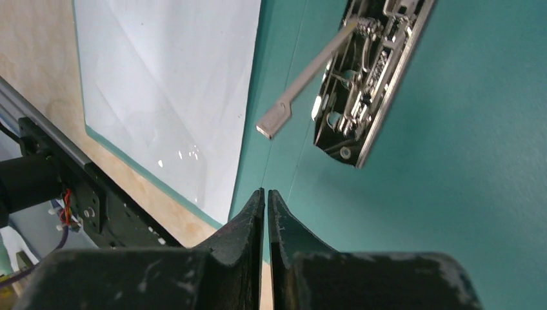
Operator: Estimate the distance from the camera to the folder seen at (x=451, y=194). I need it in metres.
Robot: 0.128 metres
Operator: In this picture, how far from the camera is pixel (x=238, y=113)? I need it in metres.
Robot: 0.182 metres
Operator: What's the camera's distance to pixel (x=349, y=110)? I need it in metres.
Robot: 0.141 metres
Operator: Please estimate how far pixel (x=133, y=119) lies from the folder seen at (x=451, y=194). I need it in metres.
Robot: 0.246 metres
Operator: Depth reading at pixel (x=331, y=177)? I need it in metres.
Robot: 0.160 metres
Operator: Pixel (x=159, y=196): less than 0.17 metres from camera? Answer yes or no.
Robot: No
